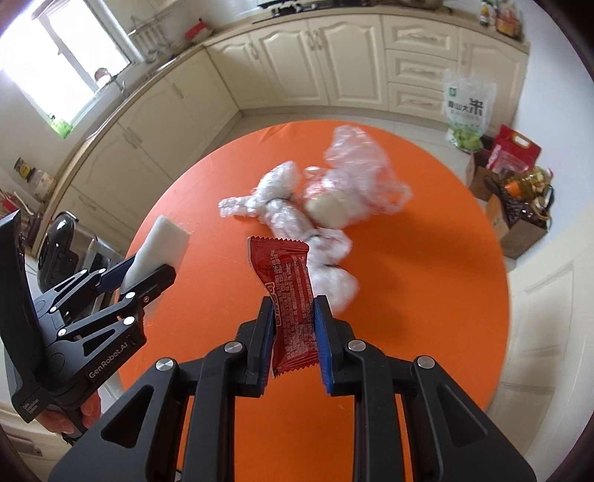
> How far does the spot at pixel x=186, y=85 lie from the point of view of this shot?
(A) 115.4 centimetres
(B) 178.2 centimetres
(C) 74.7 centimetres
A
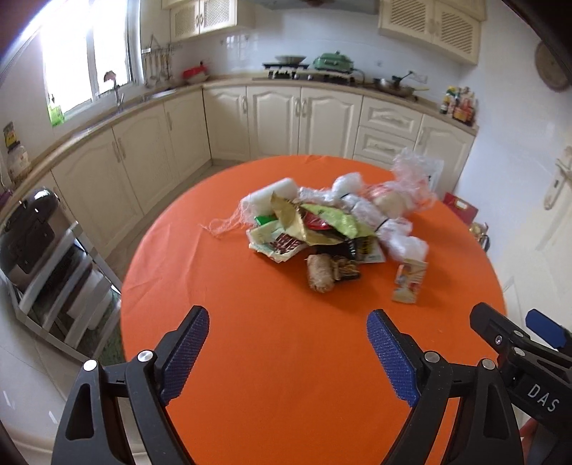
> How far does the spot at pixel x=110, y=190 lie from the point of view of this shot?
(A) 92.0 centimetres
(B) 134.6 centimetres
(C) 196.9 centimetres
A
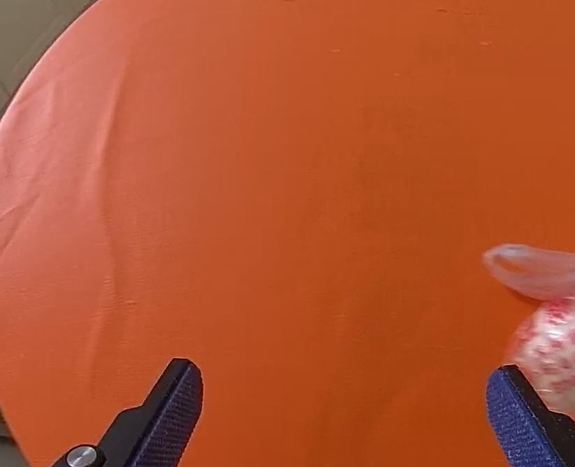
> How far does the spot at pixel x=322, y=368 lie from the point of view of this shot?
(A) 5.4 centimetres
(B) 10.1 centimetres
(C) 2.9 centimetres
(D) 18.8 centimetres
D
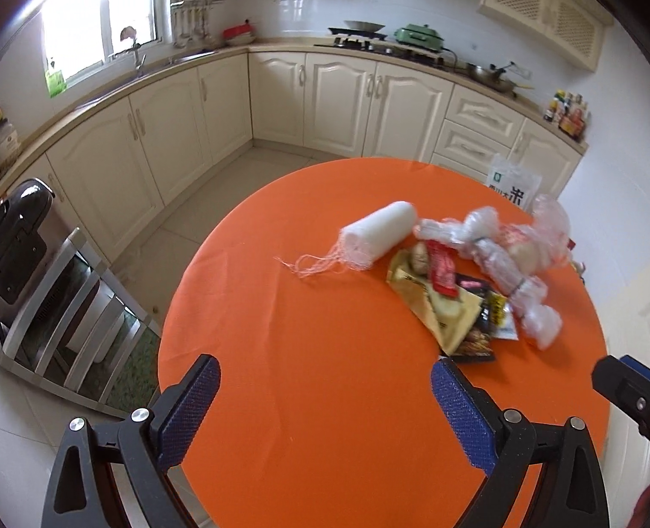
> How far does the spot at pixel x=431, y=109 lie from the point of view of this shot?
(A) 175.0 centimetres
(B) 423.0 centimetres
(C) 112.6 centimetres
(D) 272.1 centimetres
C
